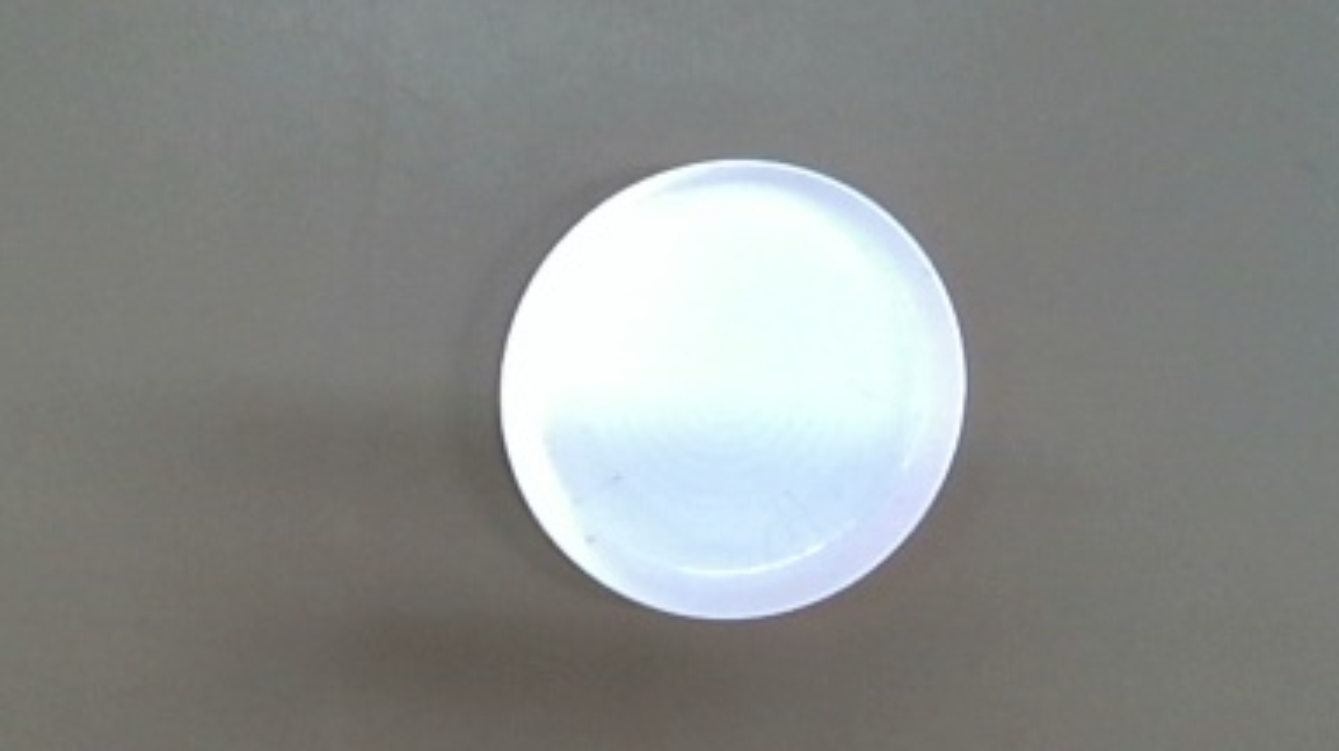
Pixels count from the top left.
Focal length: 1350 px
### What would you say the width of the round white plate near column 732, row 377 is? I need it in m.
about 0.185 metres

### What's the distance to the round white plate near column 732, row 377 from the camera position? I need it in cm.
about 54.3 centimetres

